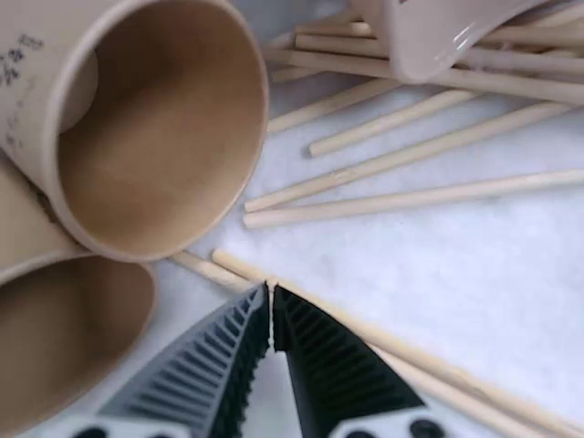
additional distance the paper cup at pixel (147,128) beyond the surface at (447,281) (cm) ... 2.1
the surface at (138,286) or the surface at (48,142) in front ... surface at (48,142)
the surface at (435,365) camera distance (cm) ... 13.5
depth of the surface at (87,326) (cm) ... 15.1
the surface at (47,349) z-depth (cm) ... 14.6
